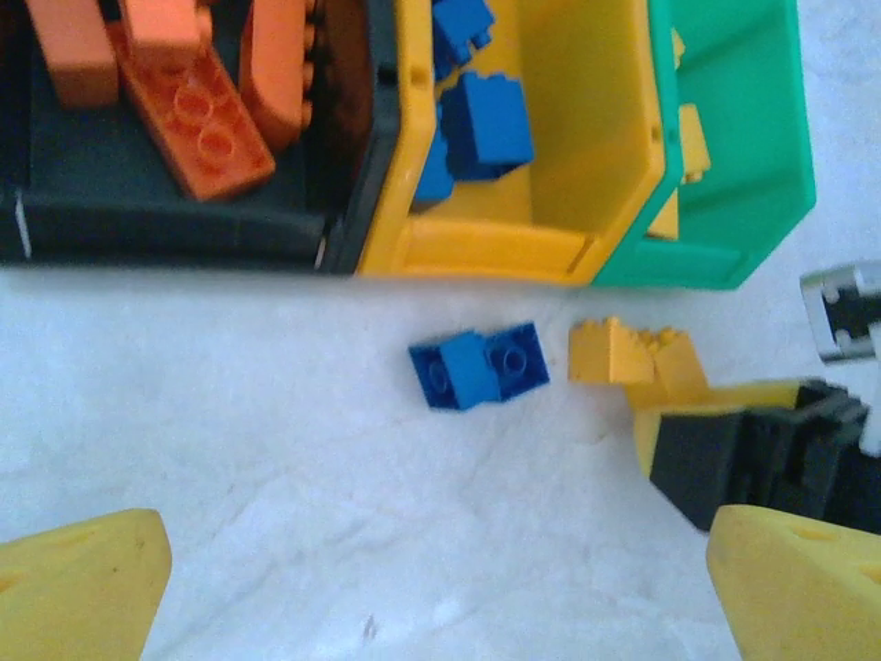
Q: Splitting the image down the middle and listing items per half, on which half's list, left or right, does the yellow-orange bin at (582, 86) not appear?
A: left
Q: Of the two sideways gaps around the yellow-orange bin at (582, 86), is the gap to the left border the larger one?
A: yes
